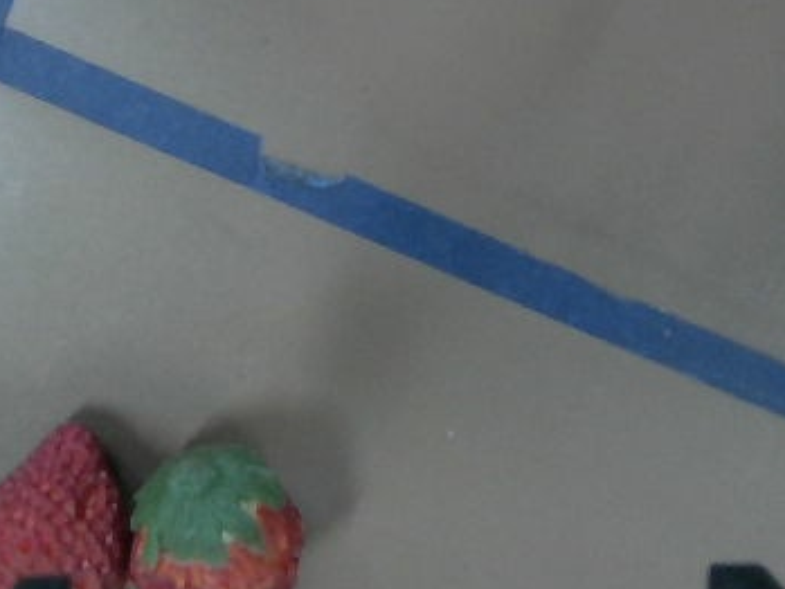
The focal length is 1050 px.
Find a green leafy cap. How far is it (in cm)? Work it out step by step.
Pixel: (203, 495)
Edges: (136, 505), (284, 505)
Size in pixels = 284 − 136 = 148 px
Physical size ≈ 2.7 cm
Depth = focal length × physical size / size in pixels = 1050 × 2.7 / 148 = 19.2 cm
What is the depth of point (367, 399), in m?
0.200
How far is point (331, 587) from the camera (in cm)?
21.4
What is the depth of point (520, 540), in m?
0.208
